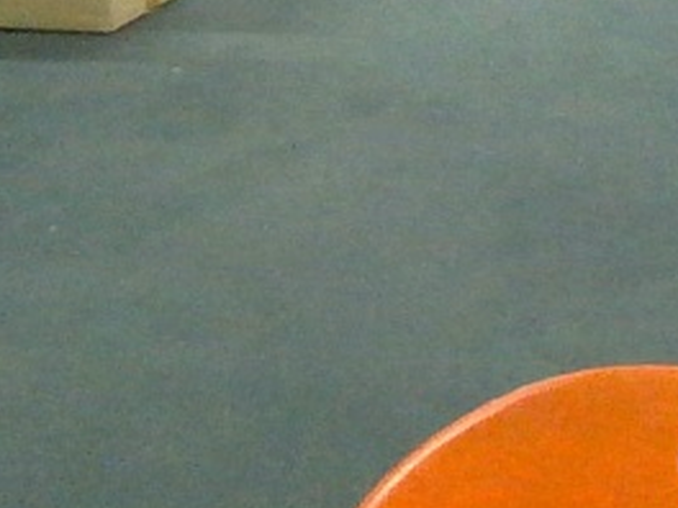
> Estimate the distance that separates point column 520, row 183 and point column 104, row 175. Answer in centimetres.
32.3 cm
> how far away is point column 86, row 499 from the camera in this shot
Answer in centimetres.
46.4 cm
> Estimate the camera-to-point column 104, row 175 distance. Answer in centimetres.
84.0 cm
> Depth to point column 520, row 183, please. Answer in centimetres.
81.4 cm
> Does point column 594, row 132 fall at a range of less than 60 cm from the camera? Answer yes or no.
no
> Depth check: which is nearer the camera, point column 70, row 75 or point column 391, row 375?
point column 391, row 375
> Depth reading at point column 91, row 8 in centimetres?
123.8 cm
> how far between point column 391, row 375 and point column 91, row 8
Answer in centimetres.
82.5 cm
